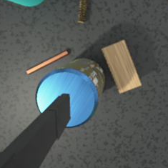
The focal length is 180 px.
**Question:** Would you say the spot at <13, 69> sits under 20 centimetres away from the camera? (Y/N)
**Answer:** N

**Question:** Verify: the can @ <75, 85> has smaller depth from the camera than the block @ <121, 66>. (Y/N)
**Answer:** Y

**Question:** Find the depth of the spot at <88, 138>. I need it in cm.
**Answer:** 34.8 centimetres

**Question:** camera to the spot at <158, 98> distance pls
I need it in cm.
**Answer:** 30.4 centimetres

**Question:** So is the spot at <143, 14> further from the camera than 40 centimetres, would you say? (Y/N)
**Answer:** N

**Question:** Depth of the spot at <111, 29> from the viewer? I need it in cm.
**Answer:** 29.0 centimetres

**Question:** Between the can @ <75, 85> and the block @ <121, 66>, how far is it? I need it in cm.
**Answer:** 8.6 centimetres

